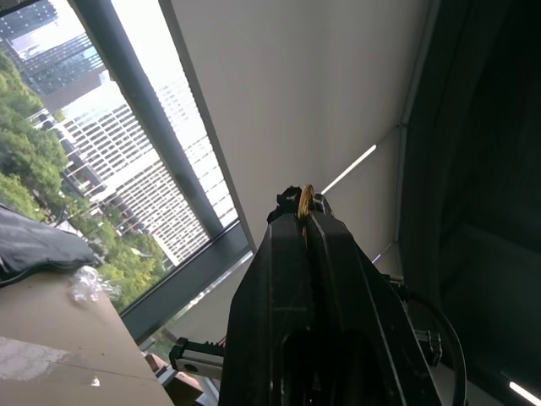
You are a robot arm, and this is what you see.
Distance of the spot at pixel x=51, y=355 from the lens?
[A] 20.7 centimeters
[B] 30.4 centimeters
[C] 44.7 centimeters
[C]
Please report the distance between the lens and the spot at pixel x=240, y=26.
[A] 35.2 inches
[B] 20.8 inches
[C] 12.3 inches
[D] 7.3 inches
[A]
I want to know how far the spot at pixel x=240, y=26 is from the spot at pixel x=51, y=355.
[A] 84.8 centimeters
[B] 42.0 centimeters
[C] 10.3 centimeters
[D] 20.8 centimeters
[A]
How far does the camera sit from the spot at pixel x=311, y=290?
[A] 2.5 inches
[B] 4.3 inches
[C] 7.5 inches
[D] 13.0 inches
[A]
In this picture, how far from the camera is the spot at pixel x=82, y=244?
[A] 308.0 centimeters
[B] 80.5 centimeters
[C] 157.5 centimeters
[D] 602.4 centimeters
[B]
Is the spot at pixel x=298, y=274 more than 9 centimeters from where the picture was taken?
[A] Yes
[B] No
[B]
